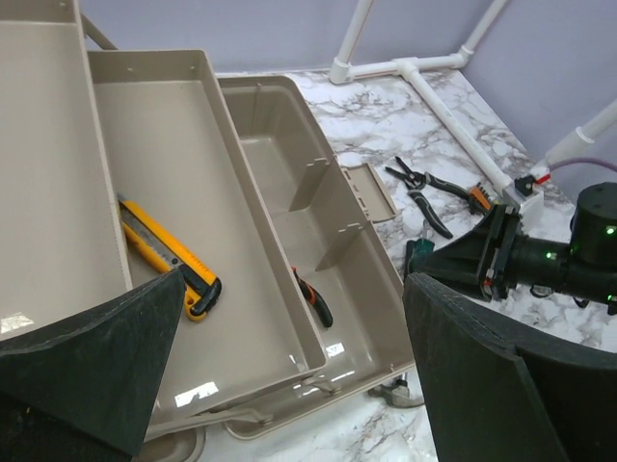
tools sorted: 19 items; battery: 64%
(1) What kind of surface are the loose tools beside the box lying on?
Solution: They are lying on a white surface with a grey marble pattern.
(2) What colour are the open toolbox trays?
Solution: Beige-grey
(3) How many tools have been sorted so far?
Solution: 19 items
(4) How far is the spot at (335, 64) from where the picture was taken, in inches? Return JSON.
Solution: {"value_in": 28.3}
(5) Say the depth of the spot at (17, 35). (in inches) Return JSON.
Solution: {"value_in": 13.1}
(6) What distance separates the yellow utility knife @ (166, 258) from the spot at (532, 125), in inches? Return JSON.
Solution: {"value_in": 33.0}
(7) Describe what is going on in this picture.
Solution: An open toolbox with stepped trays holds a yellow and black utility knife and a tool with red and black handles. More hand tools lie beside it on a white marbled surface, where a black robotic gripper is at a green and black object. Dark gripper fingers frame the bottom of the view.
